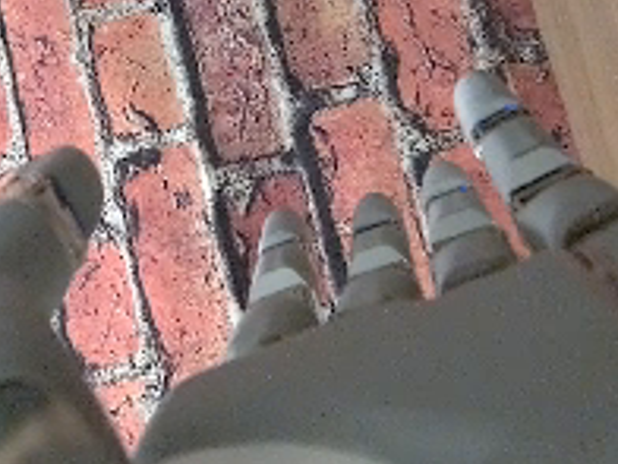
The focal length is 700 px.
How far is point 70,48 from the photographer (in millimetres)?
502

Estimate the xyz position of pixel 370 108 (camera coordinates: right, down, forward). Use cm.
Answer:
(4.1, -8.0, 48.3)

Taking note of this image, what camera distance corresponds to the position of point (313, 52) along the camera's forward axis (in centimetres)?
48.7

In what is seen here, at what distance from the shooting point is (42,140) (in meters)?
0.51

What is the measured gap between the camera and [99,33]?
0.50 m

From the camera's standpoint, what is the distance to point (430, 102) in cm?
47.9

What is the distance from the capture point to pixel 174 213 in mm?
489

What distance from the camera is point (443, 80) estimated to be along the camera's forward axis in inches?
18.86

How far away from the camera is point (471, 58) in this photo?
478 mm

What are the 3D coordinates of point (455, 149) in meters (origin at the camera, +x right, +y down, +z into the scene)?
(0.097, -0.053, 0.477)

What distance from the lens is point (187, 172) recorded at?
0.49 metres
